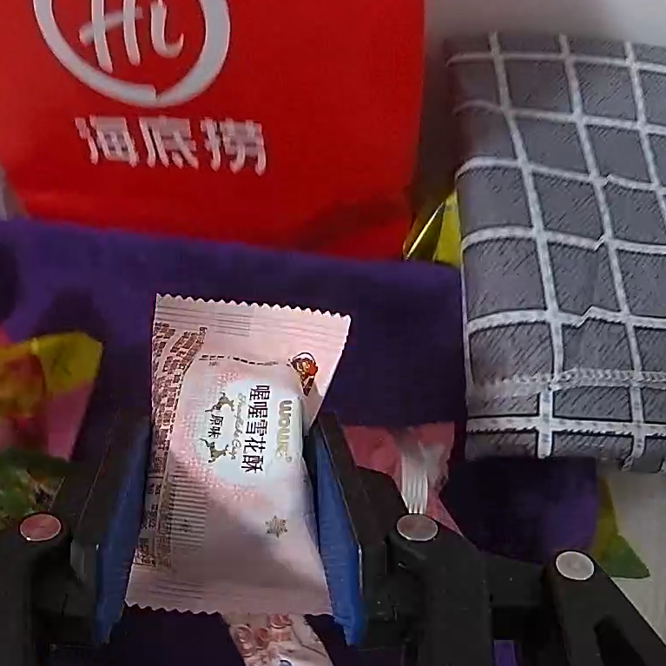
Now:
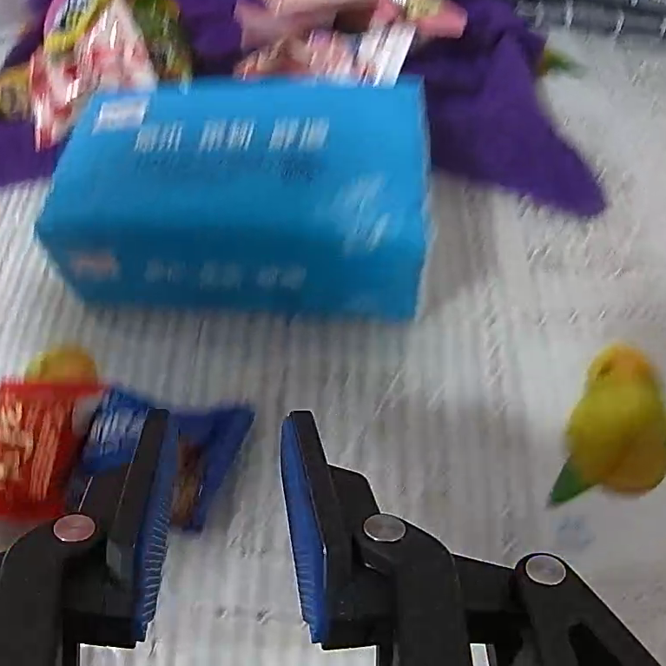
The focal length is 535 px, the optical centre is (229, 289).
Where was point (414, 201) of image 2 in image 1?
out of view
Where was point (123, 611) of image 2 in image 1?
on the gripper
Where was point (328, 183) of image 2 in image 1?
out of view
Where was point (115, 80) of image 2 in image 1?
out of view
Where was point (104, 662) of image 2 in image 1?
out of view
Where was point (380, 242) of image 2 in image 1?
out of view
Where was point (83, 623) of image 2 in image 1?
on the gripper
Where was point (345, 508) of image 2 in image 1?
on the gripper
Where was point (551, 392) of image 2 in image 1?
out of view
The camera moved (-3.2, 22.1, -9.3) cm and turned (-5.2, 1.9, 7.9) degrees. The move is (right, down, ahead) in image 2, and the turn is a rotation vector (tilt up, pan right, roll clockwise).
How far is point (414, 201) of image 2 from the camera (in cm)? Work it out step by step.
Same point in image 1: out of view, so can't triangulate
Depth ≈ 17.4 cm
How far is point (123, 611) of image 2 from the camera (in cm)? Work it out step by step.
Same point in image 1: it moves with the camera, so can't triangulate
Depth ≈ 7.1 cm
